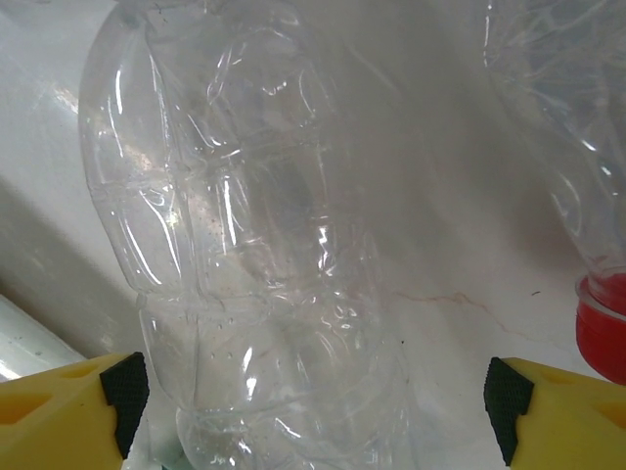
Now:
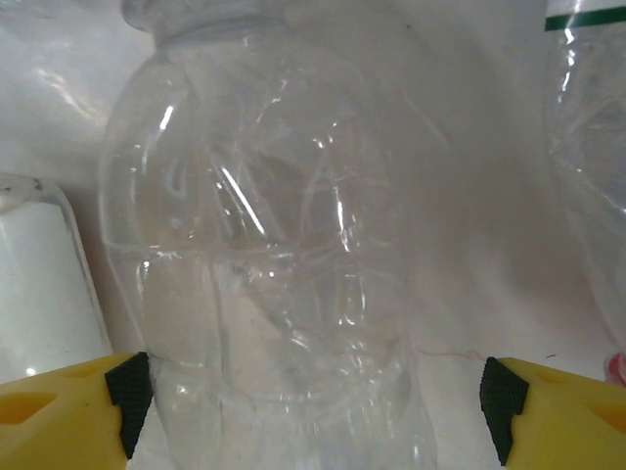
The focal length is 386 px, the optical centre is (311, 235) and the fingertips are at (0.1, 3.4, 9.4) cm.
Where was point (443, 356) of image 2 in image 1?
[428, 301]
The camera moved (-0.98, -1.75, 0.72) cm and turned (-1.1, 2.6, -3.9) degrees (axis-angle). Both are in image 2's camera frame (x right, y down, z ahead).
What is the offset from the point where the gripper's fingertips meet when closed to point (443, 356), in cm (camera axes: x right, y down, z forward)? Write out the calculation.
Same point in image 1: (428, 301)
Lens distortion: small
Without the rotation = (428, 301) rotated by (1.1, -2.6, 3.9) degrees = (404, 300)
Disparity in y = 300 - 356 = -56 px
Pixels from centre = 300 - 235 = 65 px
Depth = (focal length * move down - pixels from centre * move ahead) / disparity = (386 * (-1.75) - 65 * 0.72) / (-56) = (-675.5 - 46.8) / (-56) = -722.3 / (-56) = 12.9 cm
Right of the camera = (x - centre x) * depth / focal length = (443 - 311) * 12.9 / 386 = 4.4 cm
Down from the camera = (y - centre y) * depth / focal length = (356 - 235) * 12.9 / 386 = 4.0 cm
From the fingertips = (right, down, depth) - fingertips = (4.4, 4.0, 12.9) - (0.1, 3.4, 9.4) = (4.3, 0.6, 3.5) cm
Between the fingers? no
